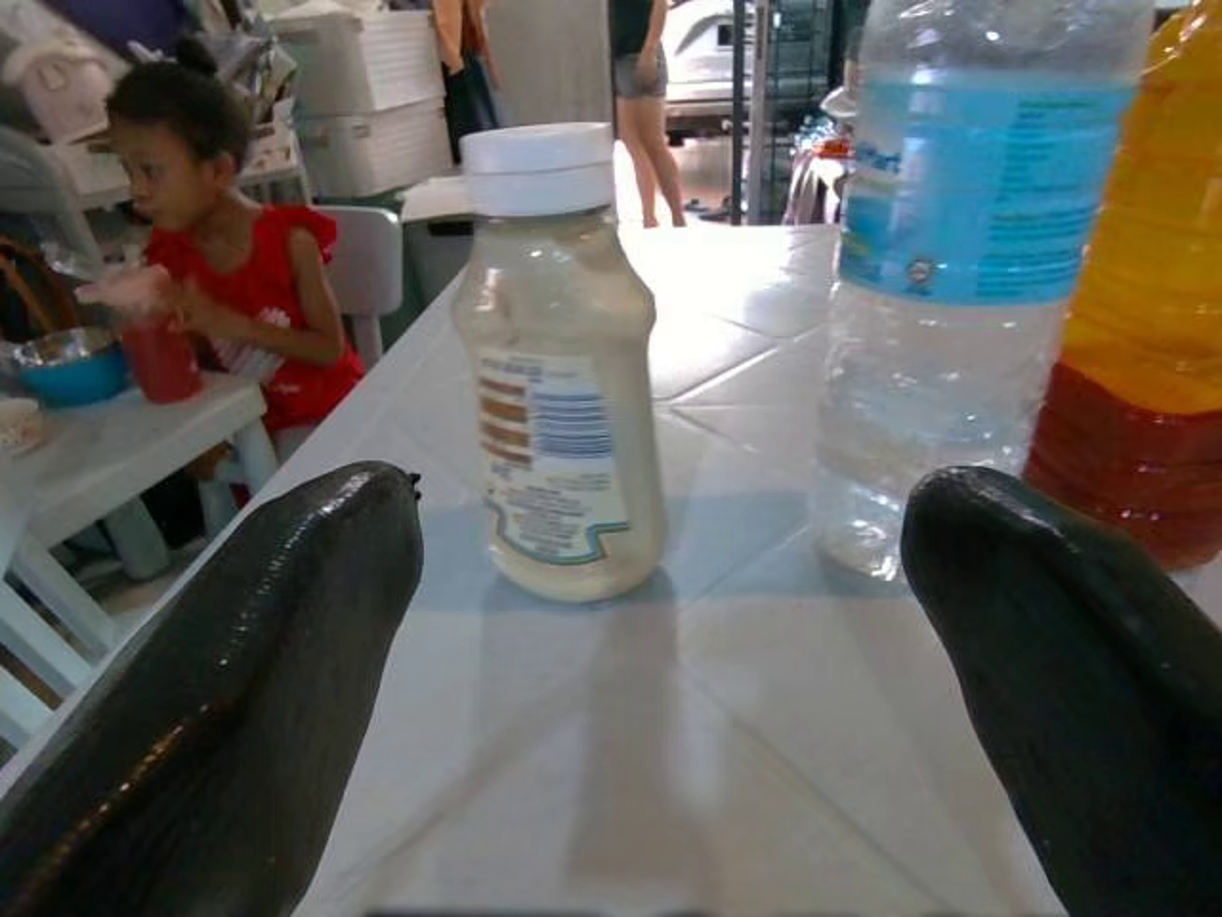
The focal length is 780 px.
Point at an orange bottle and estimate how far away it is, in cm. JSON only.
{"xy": [1127, 449], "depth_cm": 22.6}
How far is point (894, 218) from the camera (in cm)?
19.5
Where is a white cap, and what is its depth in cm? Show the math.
Location: (537, 170)
Opposite edges: (467, 174), (612, 165)
Span in the image = sqrt((612 - 467)^2 + (174 - 165)^2) = 145 px
Physical span ≈ 3.7 cm
Distance = focal length * physical span / span in the image = 780 * 3.7 / 145 = 19.9 cm
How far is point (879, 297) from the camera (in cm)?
20.7
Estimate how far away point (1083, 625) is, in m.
0.07
